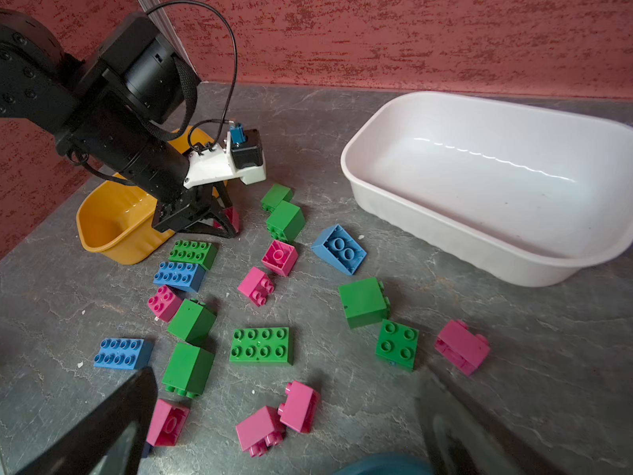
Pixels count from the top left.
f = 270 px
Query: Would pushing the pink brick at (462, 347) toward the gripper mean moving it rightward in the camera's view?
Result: no
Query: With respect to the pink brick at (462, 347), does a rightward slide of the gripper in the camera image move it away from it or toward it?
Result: toward it
